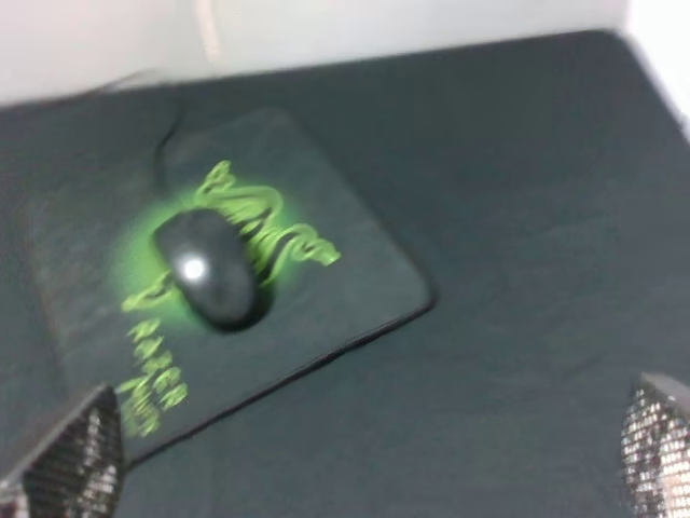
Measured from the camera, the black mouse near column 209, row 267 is 438 mm away.
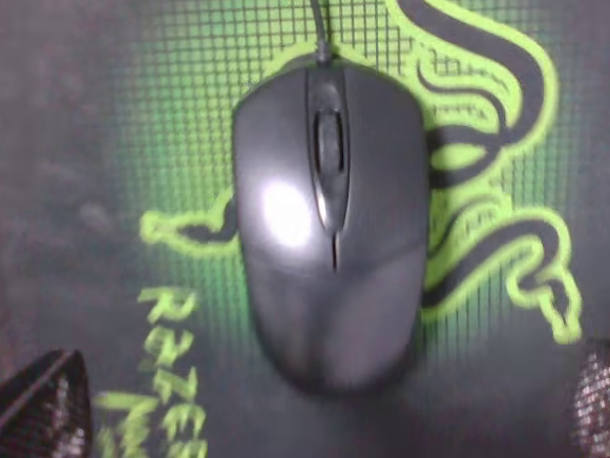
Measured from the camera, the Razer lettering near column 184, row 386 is 228 mm away.
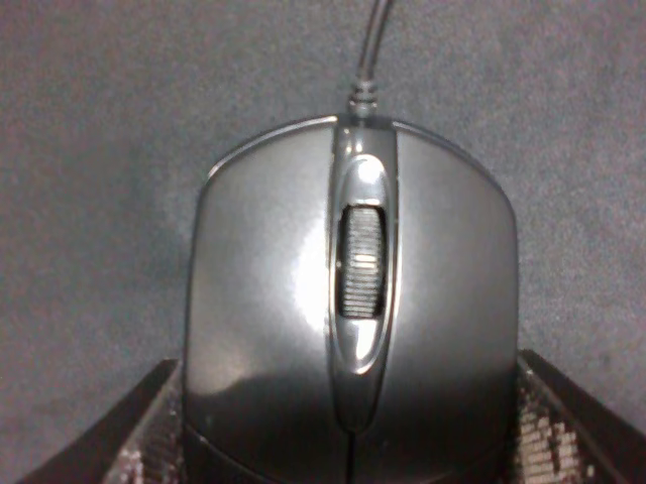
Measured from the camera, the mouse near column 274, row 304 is 103 mm away.
